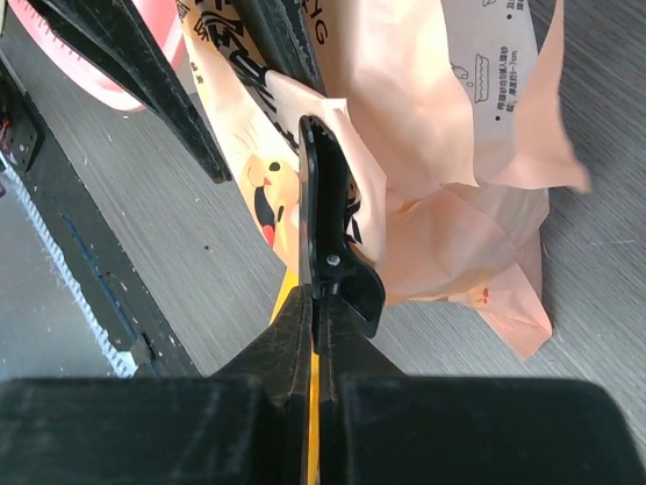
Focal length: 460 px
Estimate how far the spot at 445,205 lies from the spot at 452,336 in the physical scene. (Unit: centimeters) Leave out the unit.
14.2

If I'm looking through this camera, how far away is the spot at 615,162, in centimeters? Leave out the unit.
23.5

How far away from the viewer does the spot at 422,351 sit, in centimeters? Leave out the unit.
31.0

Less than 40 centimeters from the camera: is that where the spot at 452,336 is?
Yes

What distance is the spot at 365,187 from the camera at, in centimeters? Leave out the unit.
12.6

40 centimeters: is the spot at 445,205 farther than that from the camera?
No

